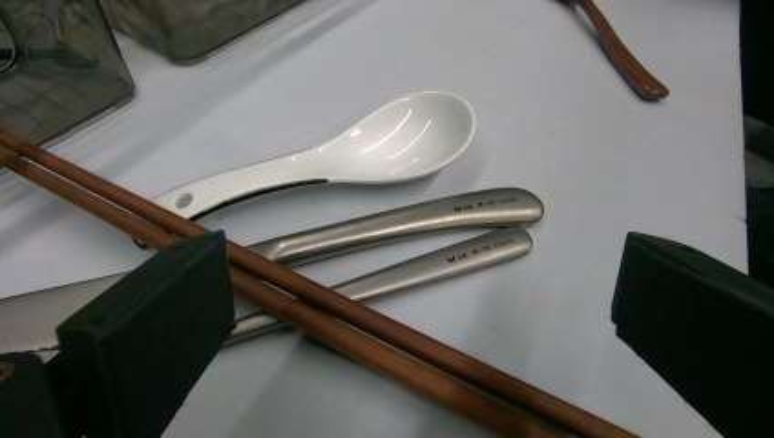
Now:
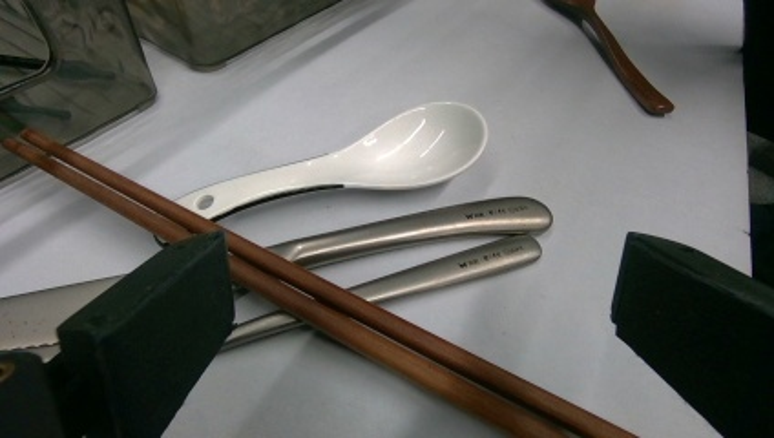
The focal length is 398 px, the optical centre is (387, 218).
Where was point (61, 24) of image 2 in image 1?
[28, 17]
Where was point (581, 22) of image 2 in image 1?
[574, 7]
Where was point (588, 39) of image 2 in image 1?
[581, 24]
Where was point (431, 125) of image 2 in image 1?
[417, 115]
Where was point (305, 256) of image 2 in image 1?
[288, 254]
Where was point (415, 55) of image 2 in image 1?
[403, 44]
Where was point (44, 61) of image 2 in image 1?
[11, 55]
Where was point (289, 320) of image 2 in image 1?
[272, 320]
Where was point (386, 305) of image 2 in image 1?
[370, 303]
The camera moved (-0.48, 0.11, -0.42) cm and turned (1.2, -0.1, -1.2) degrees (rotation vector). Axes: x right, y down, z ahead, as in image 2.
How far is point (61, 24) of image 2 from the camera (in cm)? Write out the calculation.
In image 1: (28, 17)
Lens distortion: small
With the camera's turn undone = (28, 17) rotated by (-1.2, 0.1, 1.2) degrees = (37, 20)
Disparity in x = 37 - 61 = -24 px
Pixels from centre = 37 - 387 = -350 px
Depth = (focal length × move right - pixels from centre × move ahead) / disparity = (398 × (-0.48) - (-350) × (-0.42)) / (-24) = (-191.04 - 147) / (-24) = -338.04 / (-24) = 14.1 cm
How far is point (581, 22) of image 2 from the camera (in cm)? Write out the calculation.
In image 1: (574, 7)
Lens distortion: small
With the camera's turn undone = (574, 7) rotated by (-1.2, 0.1, 1.2) degrees = (577, 21)
Disparity in x = 577 - 581 = -4 px, too small to triangulate
Estimated depth ≈ 29.9 cm
